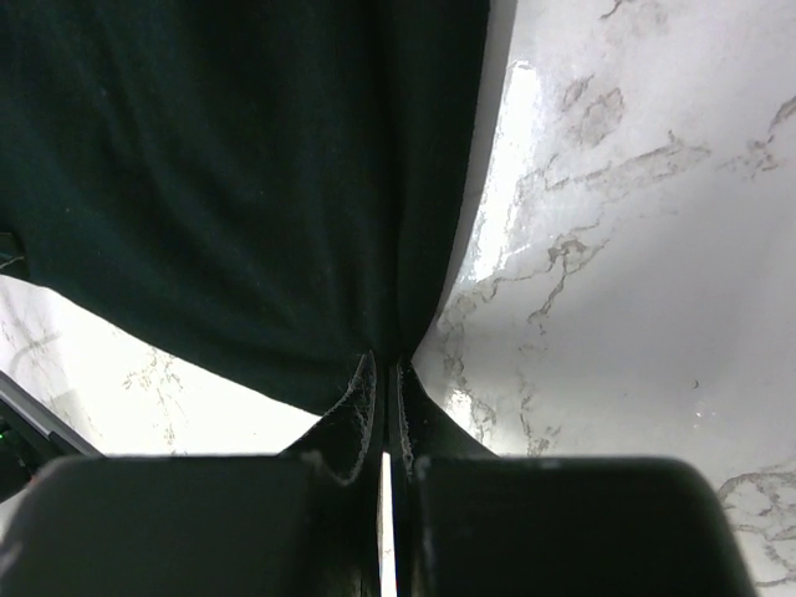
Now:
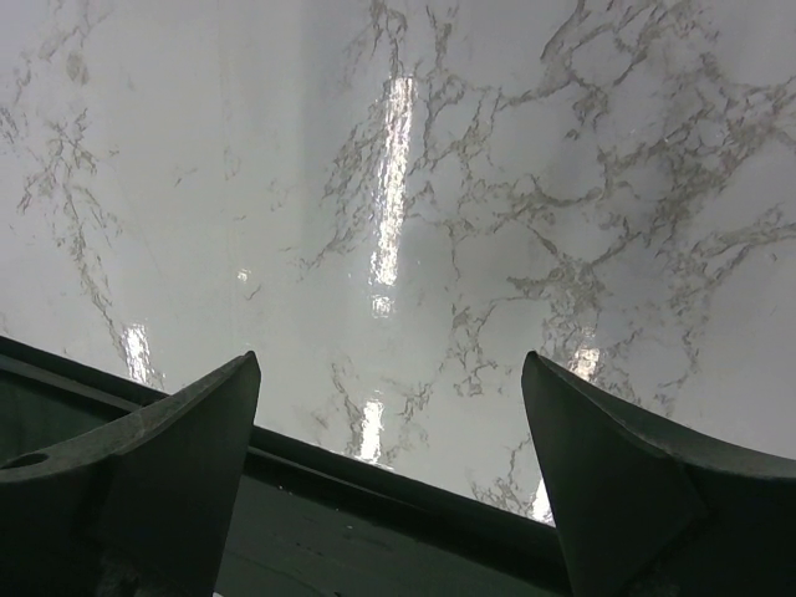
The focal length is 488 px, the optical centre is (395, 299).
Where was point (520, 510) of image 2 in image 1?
out of view
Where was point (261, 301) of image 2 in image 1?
hidden
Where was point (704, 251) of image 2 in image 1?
out of view
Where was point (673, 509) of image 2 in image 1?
on the gripper
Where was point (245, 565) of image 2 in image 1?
out of view
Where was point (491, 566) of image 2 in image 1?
out of view
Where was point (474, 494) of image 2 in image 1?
out of view
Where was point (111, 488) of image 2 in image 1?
on the gripper
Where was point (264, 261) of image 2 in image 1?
hidden
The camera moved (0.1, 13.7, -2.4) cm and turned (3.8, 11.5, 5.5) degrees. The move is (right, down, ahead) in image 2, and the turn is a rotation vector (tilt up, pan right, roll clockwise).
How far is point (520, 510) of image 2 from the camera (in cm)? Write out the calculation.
Match in image 1: out of view, so can't triangulate
Depth ≈ 22.5 cm
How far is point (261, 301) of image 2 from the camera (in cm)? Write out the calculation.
Match in image 1: hidden, so can't triangulate
Depth ≈ 23.2 cm
